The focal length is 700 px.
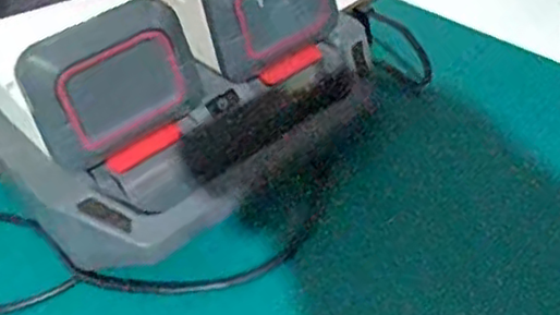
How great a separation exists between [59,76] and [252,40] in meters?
0.143

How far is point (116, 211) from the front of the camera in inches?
19.51

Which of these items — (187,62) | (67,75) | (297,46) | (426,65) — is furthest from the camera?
(426,65)

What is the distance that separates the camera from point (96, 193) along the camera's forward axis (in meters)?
0.496

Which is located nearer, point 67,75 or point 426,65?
point 67,75

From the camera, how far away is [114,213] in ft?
1.624

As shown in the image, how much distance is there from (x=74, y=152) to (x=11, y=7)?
10.3 cm

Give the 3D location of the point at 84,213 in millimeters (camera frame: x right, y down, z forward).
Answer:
(-127, 36, 490)

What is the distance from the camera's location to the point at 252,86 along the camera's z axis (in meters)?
0.552

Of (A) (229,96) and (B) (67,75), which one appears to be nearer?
(B) (67,75)

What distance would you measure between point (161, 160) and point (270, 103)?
0.323 ft

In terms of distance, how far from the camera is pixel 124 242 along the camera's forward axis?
0.491 meters

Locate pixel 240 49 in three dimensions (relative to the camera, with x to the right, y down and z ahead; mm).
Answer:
(-29, -81, 535)

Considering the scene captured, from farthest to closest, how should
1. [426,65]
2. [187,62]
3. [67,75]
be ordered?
[426,65], [187,62], [67,75]

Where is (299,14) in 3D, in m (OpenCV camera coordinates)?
(0.015, -0.113, 0.555)

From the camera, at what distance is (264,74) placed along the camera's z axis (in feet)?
1.817

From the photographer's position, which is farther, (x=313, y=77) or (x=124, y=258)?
(x=313, y=77)

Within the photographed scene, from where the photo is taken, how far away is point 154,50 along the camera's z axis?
1.576 feet

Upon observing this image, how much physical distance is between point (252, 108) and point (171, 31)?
0.099m

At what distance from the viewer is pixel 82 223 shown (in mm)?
491

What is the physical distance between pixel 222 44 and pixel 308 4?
7.8 centimetres

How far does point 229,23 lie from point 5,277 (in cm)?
27.1

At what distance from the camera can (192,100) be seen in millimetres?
533
